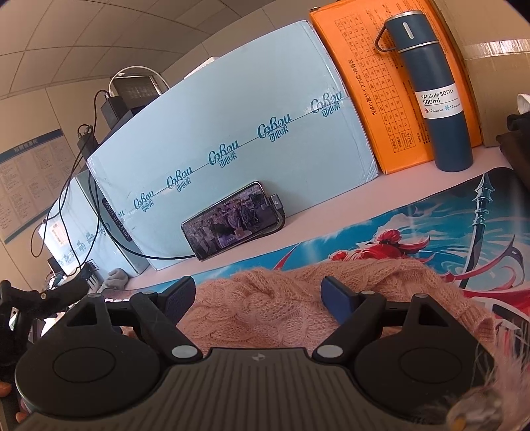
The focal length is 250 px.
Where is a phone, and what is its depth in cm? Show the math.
Location: (238, 219)
Edges: (218, 201), (241, 243)
Apparent size = sqrt((241 - 218)**2 + (243 - 201)**2) = 48 px
Actual size ~ 7.6 cm
Distance = focal length * actual size / apparent size = 250 * 7.6 / 48 = 39.6 cm
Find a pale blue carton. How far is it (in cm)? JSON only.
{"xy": [269, 114], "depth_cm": 33.7}
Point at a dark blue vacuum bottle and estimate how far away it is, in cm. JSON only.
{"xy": [416, 44], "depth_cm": 19.2}
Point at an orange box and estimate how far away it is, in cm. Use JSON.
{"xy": [376, 78], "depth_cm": 28.8}
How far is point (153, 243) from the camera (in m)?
0.45
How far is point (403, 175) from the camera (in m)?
0.33
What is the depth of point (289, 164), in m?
0.36
